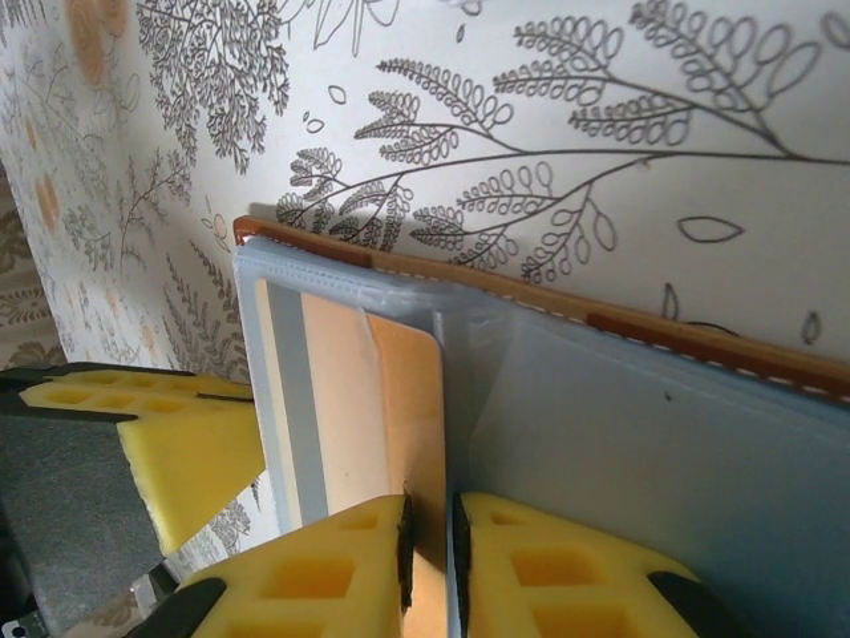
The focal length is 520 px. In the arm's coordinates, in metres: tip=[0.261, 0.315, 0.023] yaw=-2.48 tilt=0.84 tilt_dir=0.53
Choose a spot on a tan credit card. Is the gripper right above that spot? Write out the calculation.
Tan credit card: at (385, 399)
Going straight down, the gripper lands at: (435, 516)
Gap right in the image ≈ -0.011 m
Gap up in the image ≈ 0.020 m
Image right, in the arm's axes = (cos(yaw), sin(yaw)) = (cos(-2.48), sin(-2.48)) = (-0.789, -0.614)
Image up, in the arm's axes = (-sin(yaw), cos(yaw)) = (0.614, -0.789)
Move = gap right × image right + gap up × image up = -0.011 × (-0.789, -0.614) + 0.020 × (0.614, -0.789) = (0.021, -0.009) m
Goal = tip + move = (0.261, 0.315) + (0.021, -0.009) = (0.282, 0.306) m
Length of the move = √(0.021² + (-0.009)²) = 0.023 m
Lined up (within 0.02 m)? 0.023 ≥ 0.02, so no
